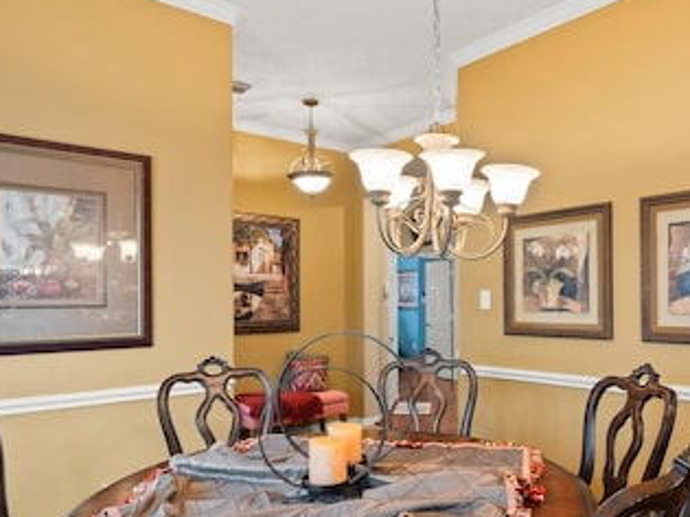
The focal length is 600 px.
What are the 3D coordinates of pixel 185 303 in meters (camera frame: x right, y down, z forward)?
(-0.81, 0.24, 3.26)

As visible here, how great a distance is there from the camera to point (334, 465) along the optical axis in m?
1.55

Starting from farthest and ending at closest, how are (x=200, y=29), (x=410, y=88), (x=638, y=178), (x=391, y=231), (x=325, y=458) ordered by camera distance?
(x=410, y=88)
(x=200, y=29)
(x=638, y=178)
(x=391, y=231)
(x=325, y=458)

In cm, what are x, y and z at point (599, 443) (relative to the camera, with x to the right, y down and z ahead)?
(139, 101, 305)

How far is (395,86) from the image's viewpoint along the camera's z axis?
4451 mm

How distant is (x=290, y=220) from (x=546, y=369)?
10.4 feet

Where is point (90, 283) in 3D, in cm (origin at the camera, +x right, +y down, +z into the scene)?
(-115, 13, 297)

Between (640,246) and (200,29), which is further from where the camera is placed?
(200,29)

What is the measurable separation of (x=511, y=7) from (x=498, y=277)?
1.52m

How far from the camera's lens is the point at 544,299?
3276 millimetres

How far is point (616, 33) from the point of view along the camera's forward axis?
297 cm

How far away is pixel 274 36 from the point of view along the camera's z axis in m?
3.74

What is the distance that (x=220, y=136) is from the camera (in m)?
3.43

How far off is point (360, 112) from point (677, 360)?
3.28m

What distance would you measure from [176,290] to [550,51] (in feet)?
7.93

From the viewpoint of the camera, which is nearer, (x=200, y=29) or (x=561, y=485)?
(x=561, y=485)

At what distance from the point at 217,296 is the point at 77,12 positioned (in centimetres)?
149

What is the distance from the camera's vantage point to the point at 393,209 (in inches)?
88.4

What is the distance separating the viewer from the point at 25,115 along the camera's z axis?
289 centimetres

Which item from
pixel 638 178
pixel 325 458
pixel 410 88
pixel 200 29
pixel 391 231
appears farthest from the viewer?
pixel 410 88

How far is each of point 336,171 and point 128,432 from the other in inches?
143

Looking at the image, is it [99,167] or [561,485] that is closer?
[561,485]

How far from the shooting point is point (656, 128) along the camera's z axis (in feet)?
9.06
